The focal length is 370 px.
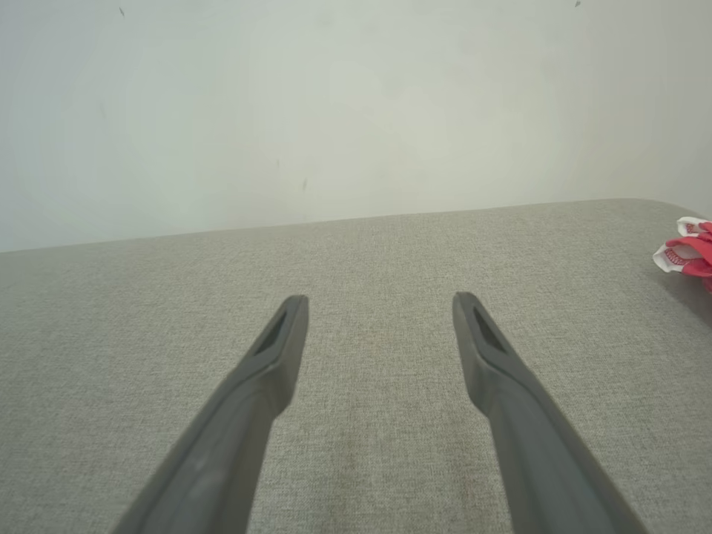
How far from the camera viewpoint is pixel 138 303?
30.5 cm

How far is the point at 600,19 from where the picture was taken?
45.1 cm

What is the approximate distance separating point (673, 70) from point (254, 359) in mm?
662

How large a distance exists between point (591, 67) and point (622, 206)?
8.79 inches

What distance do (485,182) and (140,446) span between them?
531mm

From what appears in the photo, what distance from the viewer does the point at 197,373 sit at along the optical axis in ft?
0.747

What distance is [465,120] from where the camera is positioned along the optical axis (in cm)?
52.2

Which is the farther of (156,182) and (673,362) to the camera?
(156,182)

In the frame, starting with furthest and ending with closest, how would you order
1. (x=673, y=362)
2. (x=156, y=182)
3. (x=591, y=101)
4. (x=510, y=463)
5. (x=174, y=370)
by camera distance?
(x=156, y=182) → (x=591, y=101) → (x=174, y=370) → (x=673, y=362) → (x=510, y=463)

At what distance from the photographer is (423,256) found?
316 millimetres

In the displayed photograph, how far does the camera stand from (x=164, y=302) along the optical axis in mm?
302

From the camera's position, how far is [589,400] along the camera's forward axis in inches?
6.77

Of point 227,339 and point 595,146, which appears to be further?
point 595,146

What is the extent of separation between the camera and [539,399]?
6.8cm

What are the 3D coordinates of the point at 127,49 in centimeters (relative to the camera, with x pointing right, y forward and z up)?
(-30.3, 52.6, 28.9)

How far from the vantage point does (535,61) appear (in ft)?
1.577

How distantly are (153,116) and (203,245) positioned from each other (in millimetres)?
278

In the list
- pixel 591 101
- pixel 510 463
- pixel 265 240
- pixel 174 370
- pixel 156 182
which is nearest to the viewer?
pixel 510 463

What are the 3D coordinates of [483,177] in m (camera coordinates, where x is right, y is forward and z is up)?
(0.197, 0.553, 0.138)

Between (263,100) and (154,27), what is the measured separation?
0.158 meters

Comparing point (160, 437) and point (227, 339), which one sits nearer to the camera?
point (160, 437)

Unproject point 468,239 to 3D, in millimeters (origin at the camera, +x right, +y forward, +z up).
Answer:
(107, 338, 27)

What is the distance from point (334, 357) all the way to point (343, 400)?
0.111 feet
